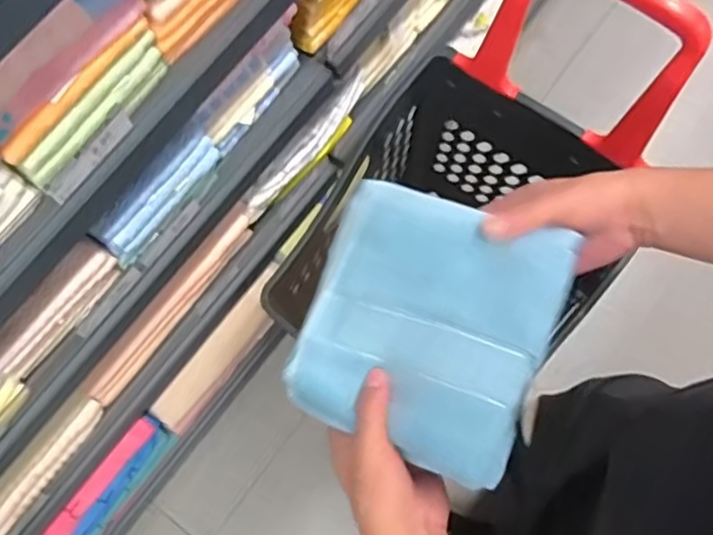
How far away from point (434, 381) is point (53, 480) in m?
0.827

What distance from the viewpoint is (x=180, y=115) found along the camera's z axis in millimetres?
736

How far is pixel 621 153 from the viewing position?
0.925 m

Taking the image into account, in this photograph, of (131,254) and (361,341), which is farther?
(131,254)

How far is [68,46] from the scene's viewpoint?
1.743 feet

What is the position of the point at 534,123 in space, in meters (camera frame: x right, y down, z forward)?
(0.263, -0.214, 1.001)

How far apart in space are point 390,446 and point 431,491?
47 mm

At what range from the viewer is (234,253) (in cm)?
110.8

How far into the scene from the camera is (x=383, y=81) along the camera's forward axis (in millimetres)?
1243

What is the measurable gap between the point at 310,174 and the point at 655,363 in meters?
0.924

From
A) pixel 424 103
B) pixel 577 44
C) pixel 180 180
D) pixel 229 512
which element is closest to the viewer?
pixel 180 180

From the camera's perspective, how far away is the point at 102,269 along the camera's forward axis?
2.506 ft

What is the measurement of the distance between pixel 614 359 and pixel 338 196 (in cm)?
82.9

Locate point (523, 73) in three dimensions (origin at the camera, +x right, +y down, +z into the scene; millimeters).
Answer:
(438, -512, 1776)

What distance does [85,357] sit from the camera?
85.4 cm

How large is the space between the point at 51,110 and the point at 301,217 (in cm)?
73.3

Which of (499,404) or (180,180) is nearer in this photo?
(499,404)

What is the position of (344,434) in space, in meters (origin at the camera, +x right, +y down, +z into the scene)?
(-0.009, 0.126, 0.500)

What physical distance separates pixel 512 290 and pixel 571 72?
1.424m

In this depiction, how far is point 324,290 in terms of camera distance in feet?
1.711

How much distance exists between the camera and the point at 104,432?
1.091 meters

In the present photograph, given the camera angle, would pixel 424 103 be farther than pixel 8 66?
Yes

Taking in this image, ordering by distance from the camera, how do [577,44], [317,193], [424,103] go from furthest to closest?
[577,44] → [317,193] → [424,103]
